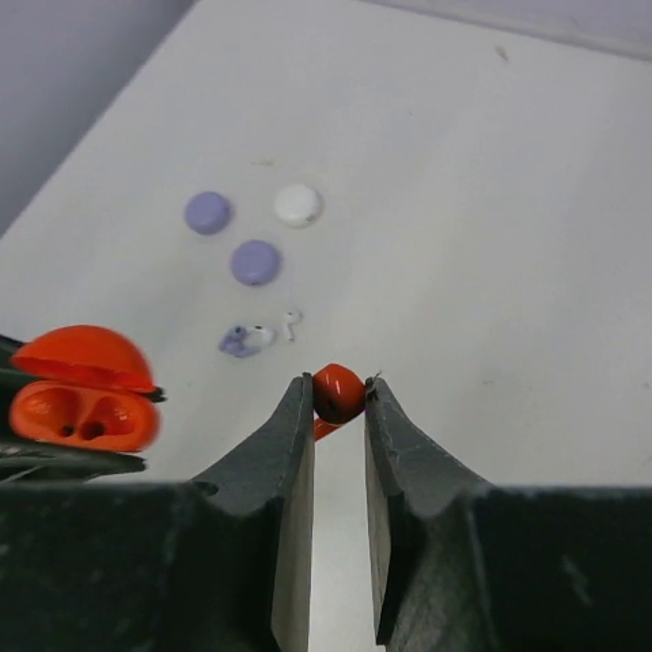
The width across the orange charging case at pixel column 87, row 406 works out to 1.7 inches.
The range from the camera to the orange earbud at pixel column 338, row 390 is 5.4 inches.
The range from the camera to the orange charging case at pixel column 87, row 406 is 7.1 inches.
